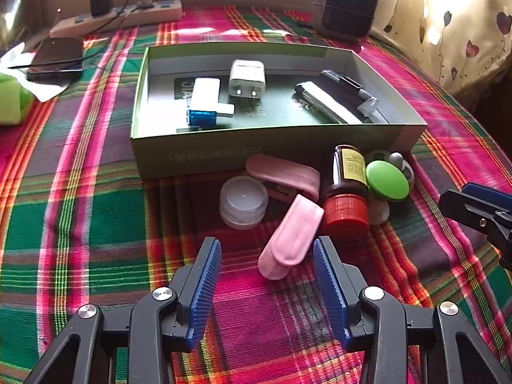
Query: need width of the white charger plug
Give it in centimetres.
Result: 3.2 cm.
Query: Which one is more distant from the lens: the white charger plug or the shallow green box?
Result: The white charger plug.
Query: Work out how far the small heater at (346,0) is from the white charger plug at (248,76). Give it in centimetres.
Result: 30.9 cm.
